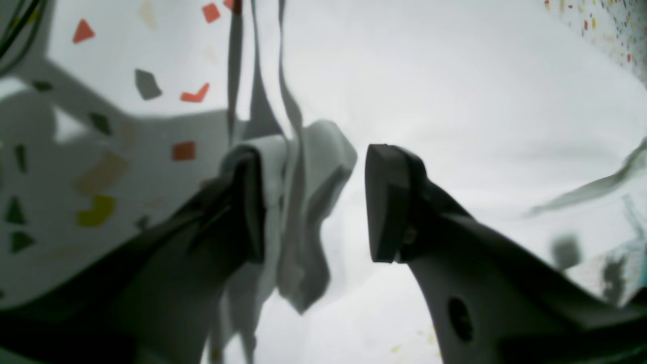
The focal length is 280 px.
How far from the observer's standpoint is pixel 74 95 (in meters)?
0.094

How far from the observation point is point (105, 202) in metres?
0.102

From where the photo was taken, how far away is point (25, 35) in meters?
0.085

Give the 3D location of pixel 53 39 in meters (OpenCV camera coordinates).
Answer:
(-0.091, -0.048, 0.089)

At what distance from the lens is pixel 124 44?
100 mm

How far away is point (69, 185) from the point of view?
97 millimetres

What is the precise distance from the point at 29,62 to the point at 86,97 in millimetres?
17

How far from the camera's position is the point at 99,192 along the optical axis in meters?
0.101

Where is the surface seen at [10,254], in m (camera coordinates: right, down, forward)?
(-0.107, 0.023, 0.090)

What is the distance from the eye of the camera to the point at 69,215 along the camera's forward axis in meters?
0.097

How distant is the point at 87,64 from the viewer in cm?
9.4

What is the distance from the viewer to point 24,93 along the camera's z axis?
0.087 meters

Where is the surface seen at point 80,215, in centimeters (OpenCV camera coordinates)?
(-9.0, 1.1, 9.9)
